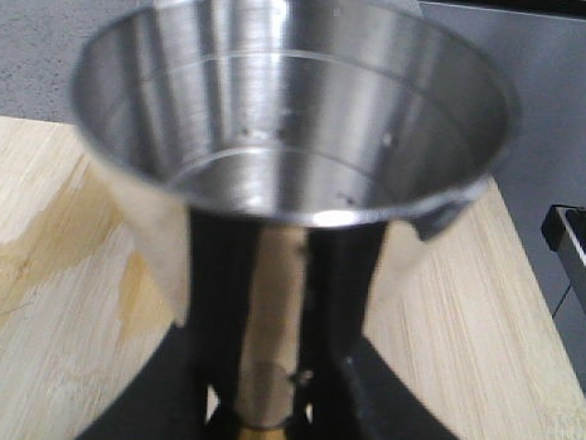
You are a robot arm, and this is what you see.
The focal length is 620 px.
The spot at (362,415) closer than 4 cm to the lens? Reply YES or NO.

NO

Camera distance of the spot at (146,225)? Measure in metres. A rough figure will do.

The spot at (146,225) sits about 0.07 m away.

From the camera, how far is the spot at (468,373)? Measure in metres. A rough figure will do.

0.22 m or so.

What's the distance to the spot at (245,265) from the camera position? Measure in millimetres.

It's about 68 mm away.

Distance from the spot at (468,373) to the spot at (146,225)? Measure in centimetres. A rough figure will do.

Approximately 18 cm.

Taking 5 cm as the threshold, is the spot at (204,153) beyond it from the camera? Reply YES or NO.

YES

